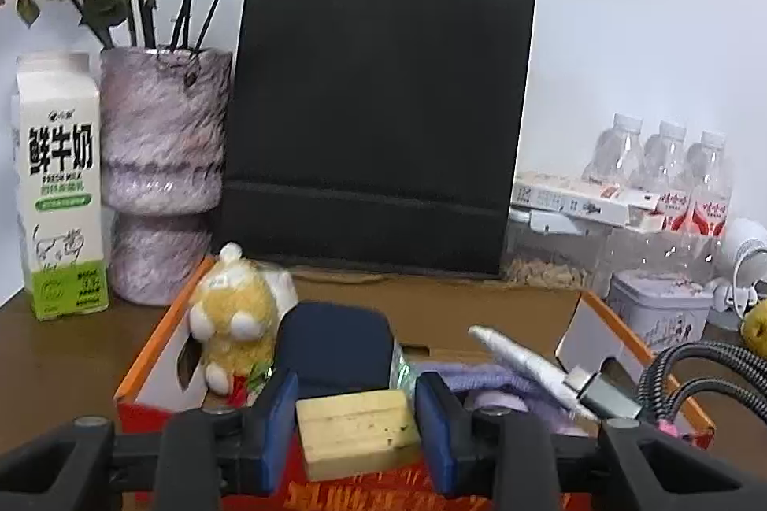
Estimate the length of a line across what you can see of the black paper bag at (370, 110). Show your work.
Physical span ~ 25.0 cm
Edges: (230, 92), (519, 130)
Span in pixels = sqrt((519 - 230)**2 + (130 - 92)**2) = 291 px
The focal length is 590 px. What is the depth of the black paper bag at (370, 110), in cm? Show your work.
Depth = focal length * physical span / span in pixels = 590 * 25.0 / 291 = 50.7 cm
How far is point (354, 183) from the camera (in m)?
0.506
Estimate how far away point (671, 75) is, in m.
0.591
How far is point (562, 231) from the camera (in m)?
0.516
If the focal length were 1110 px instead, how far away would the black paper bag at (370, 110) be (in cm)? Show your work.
Depth = focal length * physical span / span in pixels = 1110 * 25.0 / 291 = 95.4 cm
